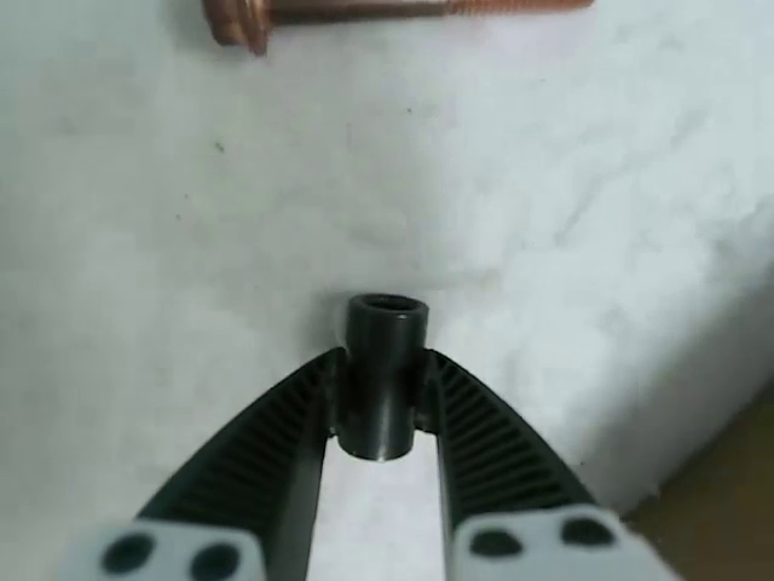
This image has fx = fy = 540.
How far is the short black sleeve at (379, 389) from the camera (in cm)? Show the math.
Actual span: about 3.9 cm
Edge pixels: (368, 458), (394, 295)
Span in the image = sqrt((394 - 368)^2 + (458 - 295)^2) = 165 px
Distance from the camera = focal length * actual span / span in the image = 540 * 3.9 / 165 = 12.8 cm
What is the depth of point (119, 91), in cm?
12.7
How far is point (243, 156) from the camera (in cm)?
13.3
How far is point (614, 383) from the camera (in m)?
0.16
